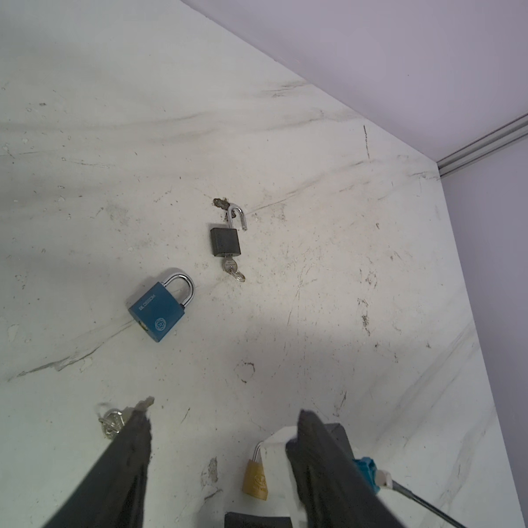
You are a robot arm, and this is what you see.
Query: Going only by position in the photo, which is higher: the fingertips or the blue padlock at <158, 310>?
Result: The blue padlock at <158, 310>
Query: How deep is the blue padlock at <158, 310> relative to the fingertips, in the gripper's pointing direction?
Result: Approximately 15.4 centimeters
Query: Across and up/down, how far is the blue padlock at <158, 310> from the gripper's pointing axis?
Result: Left by 5.9 centimeters; down by 6.6 centimeters
